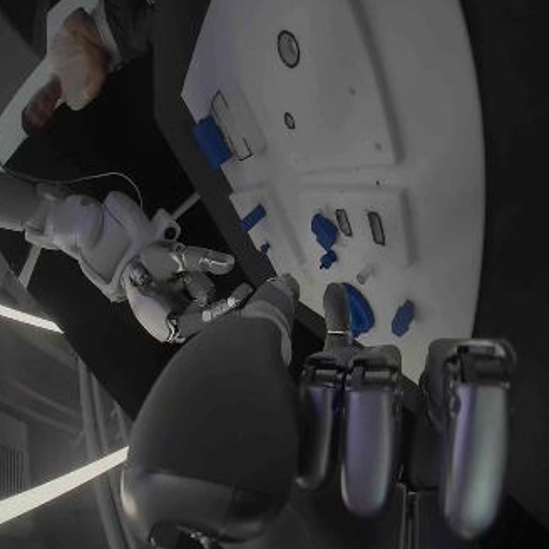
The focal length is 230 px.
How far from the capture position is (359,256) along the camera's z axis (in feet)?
0.721

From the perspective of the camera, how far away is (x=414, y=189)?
0.419ft

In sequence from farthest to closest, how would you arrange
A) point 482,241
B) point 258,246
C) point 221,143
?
point 258,246 > point 221,143 > point 482,241

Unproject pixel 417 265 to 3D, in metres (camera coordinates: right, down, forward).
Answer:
(0.110, -0.009, 0.157)

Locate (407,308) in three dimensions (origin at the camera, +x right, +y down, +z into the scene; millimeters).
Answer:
(118, 21, 180)

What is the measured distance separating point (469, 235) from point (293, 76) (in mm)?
142

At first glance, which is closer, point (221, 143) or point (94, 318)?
point (221, 143)

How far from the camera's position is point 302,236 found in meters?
0.301

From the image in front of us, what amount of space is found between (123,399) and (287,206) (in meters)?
1.613

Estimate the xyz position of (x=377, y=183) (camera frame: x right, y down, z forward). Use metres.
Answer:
(0.072, -0.054, 0.151)

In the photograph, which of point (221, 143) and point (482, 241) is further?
point (221, 143)

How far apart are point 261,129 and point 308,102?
93 mm

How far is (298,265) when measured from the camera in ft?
1.095

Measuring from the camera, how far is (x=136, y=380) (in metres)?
1.313

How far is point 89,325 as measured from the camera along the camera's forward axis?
4.061 feet

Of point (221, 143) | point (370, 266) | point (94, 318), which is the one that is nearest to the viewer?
point (370, 266)

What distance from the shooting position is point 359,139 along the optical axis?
0.134 metres

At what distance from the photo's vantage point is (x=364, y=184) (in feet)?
0.531

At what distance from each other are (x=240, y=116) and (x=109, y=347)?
158.3 cm

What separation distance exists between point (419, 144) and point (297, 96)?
0.091 metres

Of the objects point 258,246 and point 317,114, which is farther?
point 258,246

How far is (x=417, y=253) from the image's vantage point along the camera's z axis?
152 mm

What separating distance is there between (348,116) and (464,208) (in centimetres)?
8.1
